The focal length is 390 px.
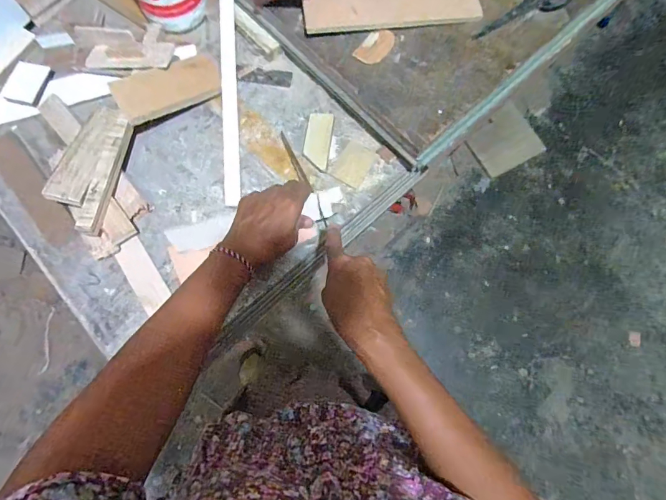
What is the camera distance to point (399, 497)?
0.239 m

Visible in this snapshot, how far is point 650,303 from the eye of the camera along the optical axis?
4.815ft

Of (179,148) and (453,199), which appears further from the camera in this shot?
(453,199)

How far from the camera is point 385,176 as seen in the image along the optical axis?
525mm

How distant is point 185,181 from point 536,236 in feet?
4.235

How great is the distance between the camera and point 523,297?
4.401 feet

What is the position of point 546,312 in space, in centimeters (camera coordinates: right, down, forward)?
(73.6, 21.4, 134.1)

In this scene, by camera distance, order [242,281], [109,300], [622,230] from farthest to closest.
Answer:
[622,230], [109,300], [242,281]

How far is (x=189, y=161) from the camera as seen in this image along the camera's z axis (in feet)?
1.738

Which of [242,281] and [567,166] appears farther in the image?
[567,166]

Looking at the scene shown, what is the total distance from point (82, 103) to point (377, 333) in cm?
52.2

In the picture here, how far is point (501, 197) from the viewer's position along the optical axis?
1448mm

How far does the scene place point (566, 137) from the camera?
1582 millimetres

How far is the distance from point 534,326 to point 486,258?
276 millimetres

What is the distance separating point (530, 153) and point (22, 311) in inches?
77.94

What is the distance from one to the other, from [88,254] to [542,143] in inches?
65.08

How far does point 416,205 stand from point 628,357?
86.3 centimetres

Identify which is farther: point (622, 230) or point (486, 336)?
point (622, 230)

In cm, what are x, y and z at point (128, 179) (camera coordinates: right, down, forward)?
(-27.0, -9.3, 50.6)

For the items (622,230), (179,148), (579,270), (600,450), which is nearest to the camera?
(179,148)

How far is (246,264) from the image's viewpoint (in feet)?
1.185

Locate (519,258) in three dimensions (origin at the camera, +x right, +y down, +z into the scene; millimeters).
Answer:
(667, 30, 1394)

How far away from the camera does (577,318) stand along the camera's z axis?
1374 mm
